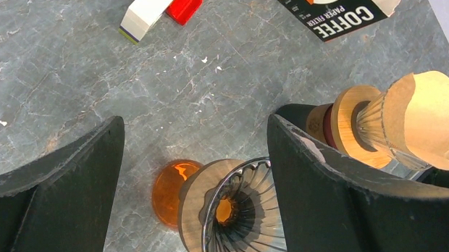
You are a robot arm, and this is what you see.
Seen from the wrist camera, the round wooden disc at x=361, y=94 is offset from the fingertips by 19.7 cm right.
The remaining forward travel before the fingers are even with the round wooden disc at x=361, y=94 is 14.4 cm.
